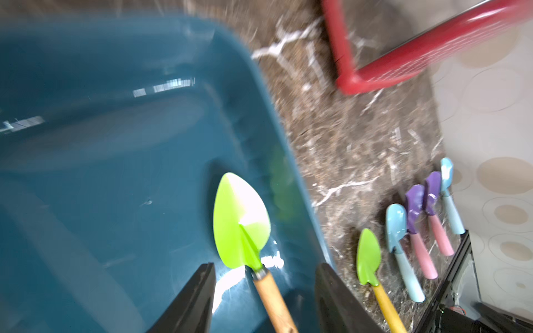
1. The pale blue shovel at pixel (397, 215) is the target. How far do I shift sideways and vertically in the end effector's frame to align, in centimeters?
Right by 26.6 cm, down by 16.4 cm
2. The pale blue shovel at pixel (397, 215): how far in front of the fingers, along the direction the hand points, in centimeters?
Around 22.9 cm
